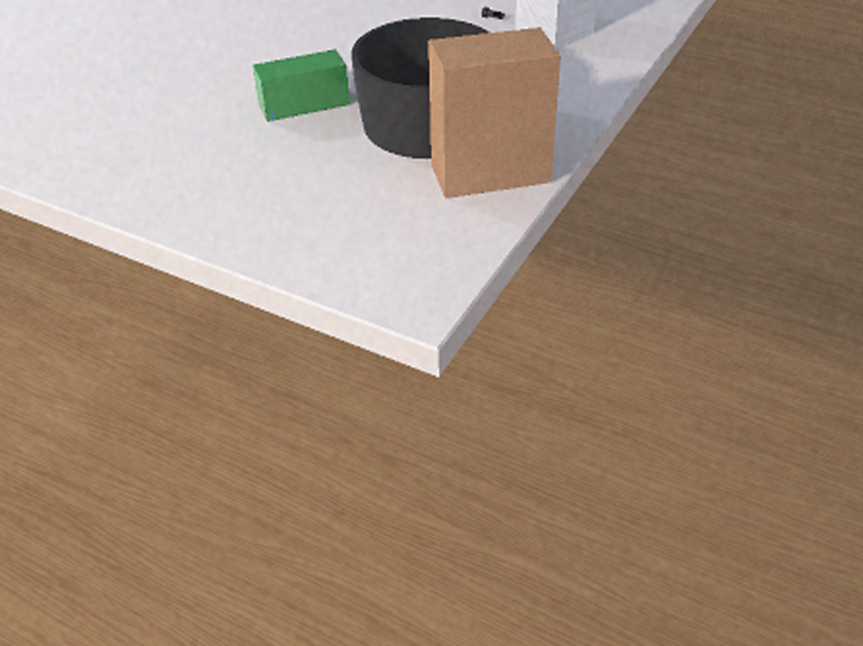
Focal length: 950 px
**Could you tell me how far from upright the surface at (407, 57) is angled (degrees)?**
5°

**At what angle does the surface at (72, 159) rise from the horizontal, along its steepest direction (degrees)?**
0°

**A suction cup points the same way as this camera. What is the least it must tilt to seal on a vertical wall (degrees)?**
43°

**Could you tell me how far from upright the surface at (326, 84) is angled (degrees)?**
0°

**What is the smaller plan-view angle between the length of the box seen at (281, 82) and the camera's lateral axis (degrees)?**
21°

